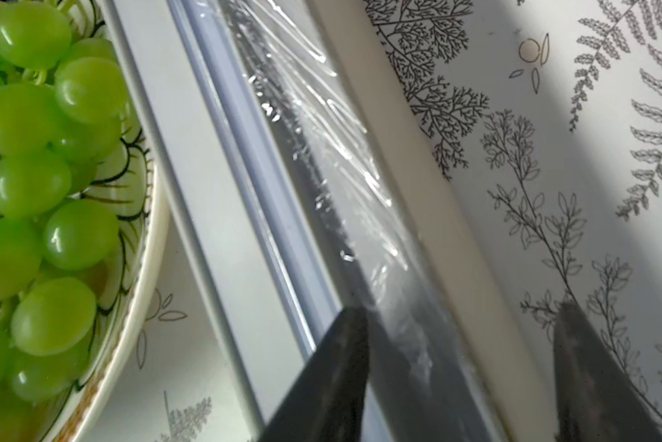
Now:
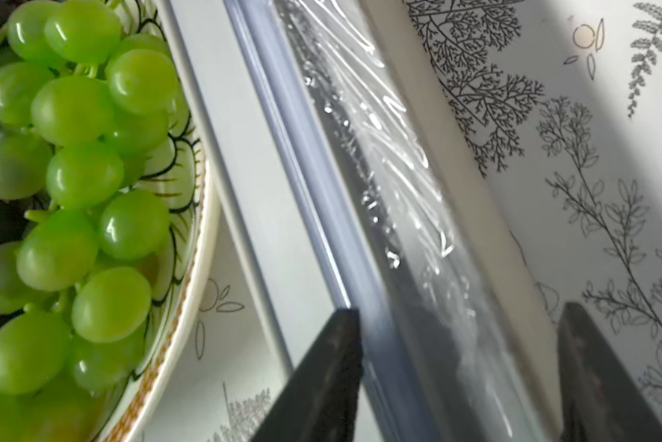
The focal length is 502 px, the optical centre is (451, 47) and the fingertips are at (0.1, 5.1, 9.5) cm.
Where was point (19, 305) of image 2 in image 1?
out of view
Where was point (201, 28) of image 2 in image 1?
[148, 36]
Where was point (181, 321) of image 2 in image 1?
[125, 331]
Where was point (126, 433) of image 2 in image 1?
out of view
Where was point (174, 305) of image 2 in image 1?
[120, 314]
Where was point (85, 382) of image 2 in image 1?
[25, 393]
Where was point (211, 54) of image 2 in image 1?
[159, 63]
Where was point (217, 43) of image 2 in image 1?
[164, 52]
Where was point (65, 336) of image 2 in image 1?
[5, 346]
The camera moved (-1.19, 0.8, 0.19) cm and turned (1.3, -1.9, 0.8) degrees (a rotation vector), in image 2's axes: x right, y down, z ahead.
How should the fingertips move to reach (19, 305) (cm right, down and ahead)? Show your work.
In image 1: out of view, so can't triangulate
Depth by eye ≈ 14.5 cm
Right of the camera ≈ -12.5 cm
Down from the camera ≈ 7.0 cm
Offset = (right, down, depth) - fingertips = (-12.5, 7.0, 14.5) - (0.1, 5.1, 9.5) = (-12.6, 1.9, 5.0) cm
Would the fingertips close on that exact spot? no
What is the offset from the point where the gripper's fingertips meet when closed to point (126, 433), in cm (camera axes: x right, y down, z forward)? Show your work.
In image 1: out of view, so can't triangulate
Depth by eye ≈ 12.7 cm
Right of the camera ≈ -8.3 cm
Down from the camera ≈ 9.1 cm
Offset = (right, down, depth) - fingertips = (-8.3, 9.1, 12.7) - (0.1, 5.1, 9.5) = (-8.4, 4.0, 3.2) cm
Would the fingertips close on that exact spot? no
